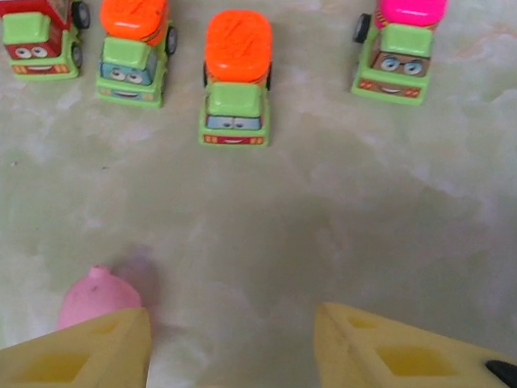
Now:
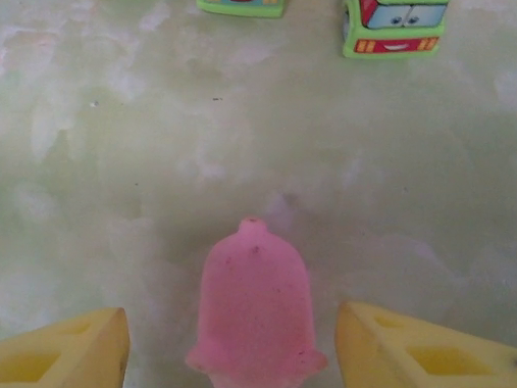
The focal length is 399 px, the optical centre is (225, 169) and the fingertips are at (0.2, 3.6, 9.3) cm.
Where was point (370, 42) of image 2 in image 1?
[213, 137]
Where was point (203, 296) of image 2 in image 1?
[60, 319]
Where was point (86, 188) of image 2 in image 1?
out of view
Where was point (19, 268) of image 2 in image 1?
out of view
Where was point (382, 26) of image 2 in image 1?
[218, 127]
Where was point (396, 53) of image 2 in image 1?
[235, 145]
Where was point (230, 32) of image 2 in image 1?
[124, 115]
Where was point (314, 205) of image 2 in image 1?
[164, 256]
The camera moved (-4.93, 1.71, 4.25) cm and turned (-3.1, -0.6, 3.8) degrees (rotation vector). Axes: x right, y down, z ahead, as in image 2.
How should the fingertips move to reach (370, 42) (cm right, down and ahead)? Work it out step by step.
Match in image 1: (213, 137)
Lens distortion: small
With the camera's turn undone = (213, 137) rotated by (3.1, 0.6, -3.8) degrees = (214, 116)
Parallax in x = 214 − 370 = -156 px
Pixels from centre = 214 − 225 = -11 px
Depth = (focal length × move right − pixels from centre × move ahead) ÷ parallax = (399 × (-4.93) − (-11) × 4.25) ÷ (-156) = (-1967.07 − (-46.75)) ÷ (-156) = -1920.32 ÷ (-156) = 12.3 cm
Right of the camera = (x − centre x) × depth ÷ focal length = (370 − 225) × 12.3 ÷ 399 = 4.5 cm
Down from the camera = (y − centre y) × depth ÷ focal length = (42 − 169) × 12.3 ÷ 399 = -3.9 cm
Offset = (right, down, depth) − fingertips = (4.5, -3.9, 12.3) − (0.2, 3.6, 9.3) = (4.3, -7.5, 3.0) cm
Would closing now pinch that exact spot? no
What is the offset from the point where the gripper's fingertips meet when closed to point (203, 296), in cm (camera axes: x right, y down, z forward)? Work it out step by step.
Match in image 1: (60, 319)
Lens distortion: small
With the camera's turn undone = (60, 319) rotated by (3.1, 0.6, -3.8) degrees = (77, 304)
Parallax in x = 77 − 203 = -126 px
Pixels from centre = 77 − 225 = -148 px
Depth = (focal length × move right − pixels from centre × move ahead) ÷ parallax = (399 × (-4.93) − (-148) × 4.25) ÷ (-126) = (-1967.07 − (-629)) ÷ (-126) = -1338.07 ÷ (-126) = 10.6 cm
Right of the camera = (x − centre x) × depth ÷ focal length = (203 − 225) × 10.6 ÷ 399 = -0.6 cm
Down from the camera = (y − centre y) × depth ÷ focal length = (296 − 169) × 10.6 ÷ 399 = 3.4 cm
Offset = (right, down, depth) − fingertips = (-0.6, 3.4, 10.6) − (0.2, 3.6, 9.3) = (-0.8, -0.2, 1.3) cm
Would closing now pinch that exact spot? maybe
